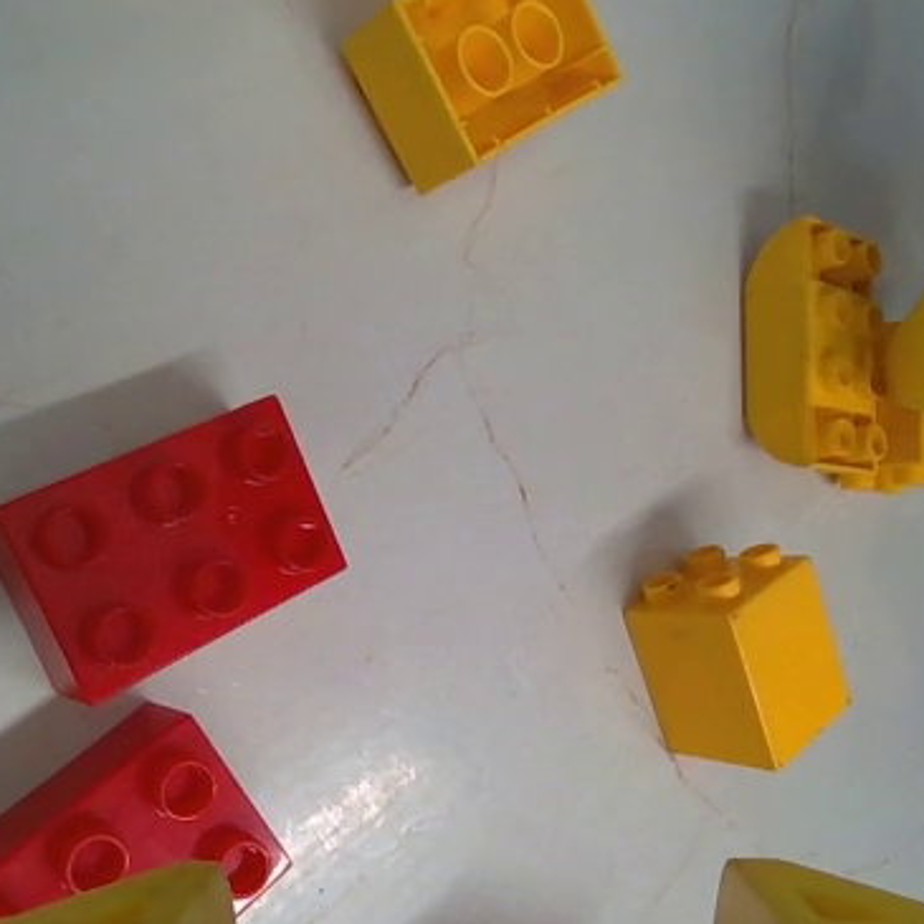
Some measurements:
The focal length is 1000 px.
| the narrow red lego at (137, 558) size along longest axis | 49 millimeters |
| estimated depth of the narrow red lego at (137, 558) | 148 millimeters |
| camera depth of the yellow lego at (474, 56) | 190 millimeters |
| the narrow red lego at (137, 558) est. width | 30 millimeters |
